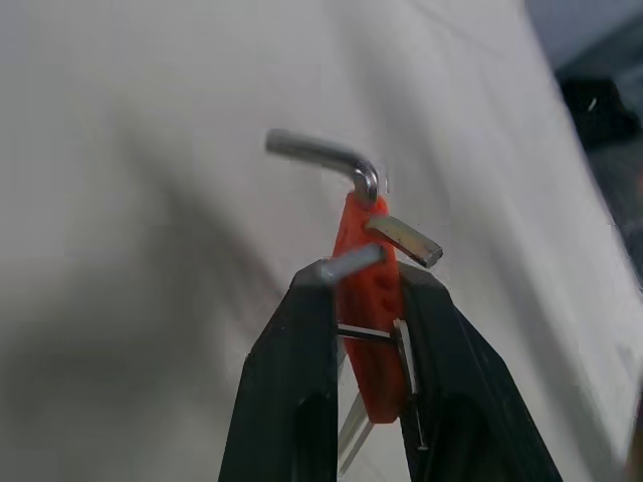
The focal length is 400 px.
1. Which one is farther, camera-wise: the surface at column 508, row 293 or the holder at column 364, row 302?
The surface at column 508, row 293.
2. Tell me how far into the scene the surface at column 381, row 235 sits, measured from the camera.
9.1 centimetres.
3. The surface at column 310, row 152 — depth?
10.4 centimetres.
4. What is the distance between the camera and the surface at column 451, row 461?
6.4 centimetres.
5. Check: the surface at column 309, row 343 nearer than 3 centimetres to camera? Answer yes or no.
No.
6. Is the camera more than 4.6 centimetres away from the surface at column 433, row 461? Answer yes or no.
Yes.
